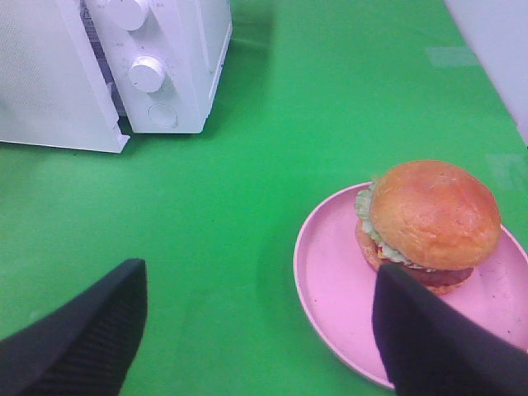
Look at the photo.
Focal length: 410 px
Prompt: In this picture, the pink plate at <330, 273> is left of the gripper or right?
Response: Right

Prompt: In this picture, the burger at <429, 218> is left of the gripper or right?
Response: Right

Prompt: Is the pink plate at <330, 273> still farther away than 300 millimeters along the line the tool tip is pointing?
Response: No

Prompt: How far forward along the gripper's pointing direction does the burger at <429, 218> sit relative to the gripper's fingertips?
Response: Approx. 19.0 centimeters

